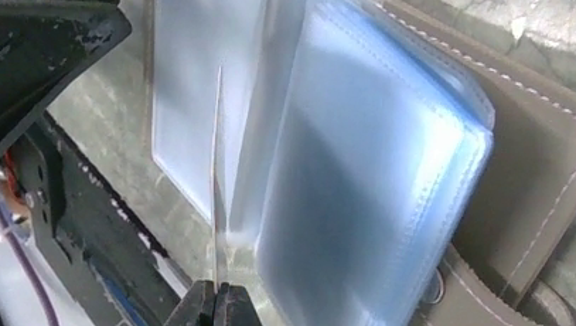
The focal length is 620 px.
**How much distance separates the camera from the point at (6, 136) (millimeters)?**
208

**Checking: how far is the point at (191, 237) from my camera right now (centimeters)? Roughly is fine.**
26

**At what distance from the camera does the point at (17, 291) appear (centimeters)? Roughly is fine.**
55

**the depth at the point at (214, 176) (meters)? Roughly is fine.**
0.20

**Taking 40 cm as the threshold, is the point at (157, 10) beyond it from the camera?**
nope

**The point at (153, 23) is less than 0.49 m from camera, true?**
yep

